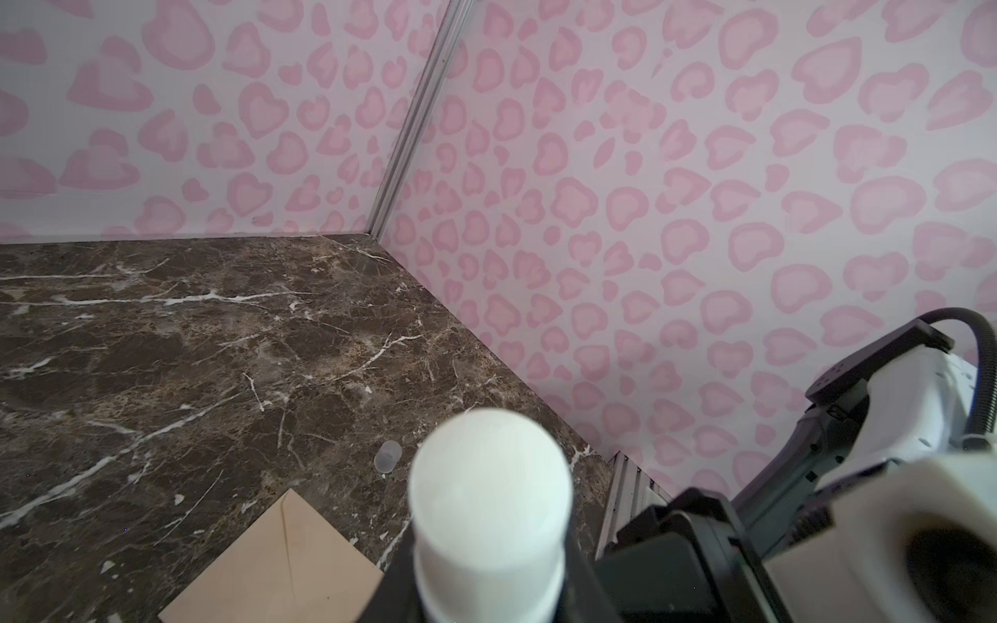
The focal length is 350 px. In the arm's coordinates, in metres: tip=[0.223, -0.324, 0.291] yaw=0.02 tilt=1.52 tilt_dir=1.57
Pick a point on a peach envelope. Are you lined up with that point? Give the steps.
Peach envelope: pixel (281, 567)
Spot straight below the gripper: below the image
Error right in the image ≈ -0.036 m
Error up in the image ≈ 0.101 m
Image right, in the arm's axes = (cos(yaw), sin(yaw)) = (cos(0.02), sin(0.02)) = (1.000, 0.020)
Image up, in the arm's axes = (-sin(yaw), cos(yaw)) = (-0.020, 1.000)
Move = error right · image right + error up · image up = -0.036 · (1.000, 0.020) + 0.101 · (-0.020, 1.000) = (-0.038, 0.100) m
New position = tip + move = (0.223, -0.324) + (-0.038, 0.100) = (0.185, -0.224) m
Distance to move = √((-0.038)² + 0.100²) = 0.107 m
Lined up (within 0.02 m)? 0.107 ≥ 0.02, so no
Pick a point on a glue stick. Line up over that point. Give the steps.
Glue stick: pixel (489, 486)
Spot straight below the gripper: below the image
Error right in the image ≈ -0.018 m
Error up in the image ≈ -0.021 m (as if seen from straight overhead; perspective puts the point's pixel above the landing spot)
Image right, in the arm's axes = (cos(yaw), sin(yaw)) = (cos(0.02), sin(0.02)) = (1.000, 0.020)
Image up, in the arm's axes = (-sin(yaw), cos(yaw)) = (-0.020, 1.000)
Move = error right · image right + error up · image up = -0.018 · (1.000, 0.020) + (-0.021) · (-0.020, 1.000) = (-0.018, -0.021) m
New position = tip + move = (0.223, -0.324) + (-0.018, -0.021) = (0.205, -0.345) m
Distance to move = √((-0.018)² + (-0.021)²) = 0.028 m
Lined up to begin with (within 0.02 m)? 0.028 ≥ 0.02, so no
